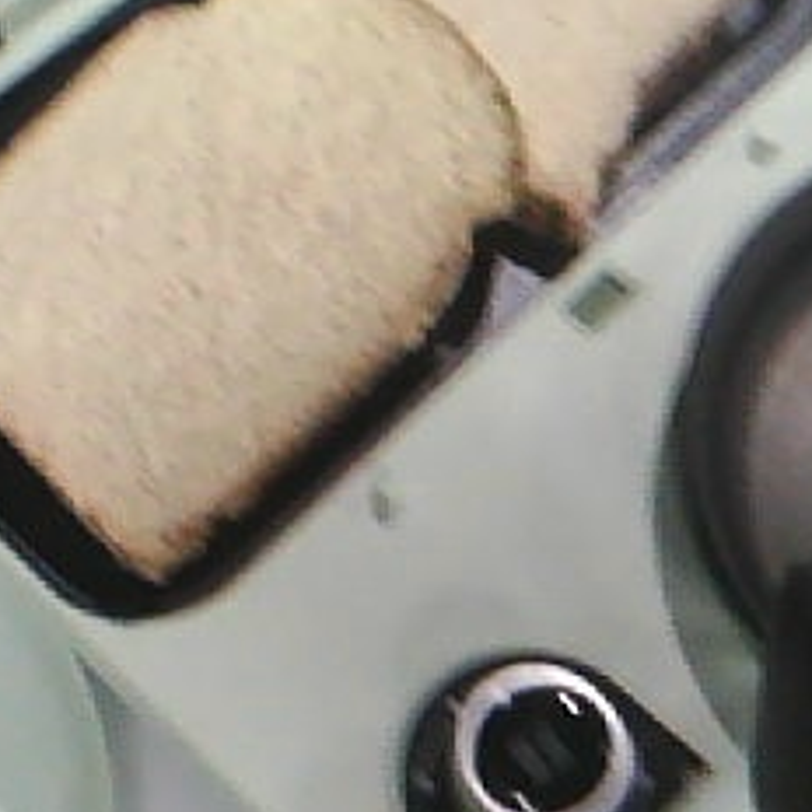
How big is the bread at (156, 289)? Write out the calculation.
Actual size ≈ 13.2 cm
Opposite edges: (1, 433), (443, 25)
Apparent size = √((443 − 1)² + (433 − 25)²) = 602 px
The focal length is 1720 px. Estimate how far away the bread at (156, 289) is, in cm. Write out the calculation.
Depth = focal length × actual size ÷ apparent size = 1720 × 13.2 ÷ 602 = 37.7 cm
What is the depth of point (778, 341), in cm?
37.6
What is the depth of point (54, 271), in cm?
38.0
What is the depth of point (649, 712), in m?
0.33
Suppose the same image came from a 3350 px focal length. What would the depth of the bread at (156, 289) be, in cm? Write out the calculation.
Depth = focal length × actual size ÷ apparent size = 3350 × 13.2 ÷ 602 = 73.5 cm
